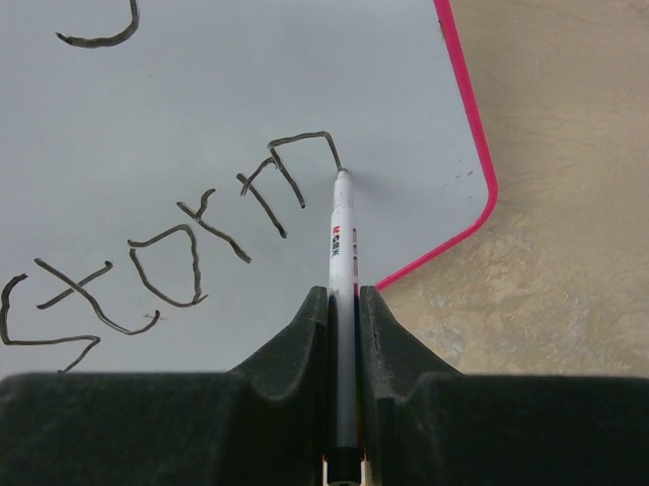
Depth ordering question: the spot at pixel <572, 253> in front of the spot at pixel <214, 141> relative to the camera? Format: JSON
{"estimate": false}

How much farther away does the spot at pixel <65, 78> sit than the spot at pixel <345, 380>? Answer in millimetres. Format: JSON
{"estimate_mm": 53}

Please give distance of the spot at pixel <345, 380> from the spot at pixel <214, 141>. Answer in millimetres. Format: JSON
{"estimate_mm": 116}

How far away does the spot at pixel <355, 87> sit from the point where this was shot? Answer in millimetres. Format: JSON
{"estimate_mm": 177}

From the camera, how far is the spot at pixel <444, 182>? Answer in millimetres. Format: JSON
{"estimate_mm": 220}

I'd like the distance from the camera to the spot at pixel <154, 282>. Answer in millimetres. Format: JSON
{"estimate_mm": 206}

What's the spatial distance between the spot at pixel <65, 78> and the spot at pixel <355, 87>? Answer in millimetres. Format: JSON
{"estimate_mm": 101}

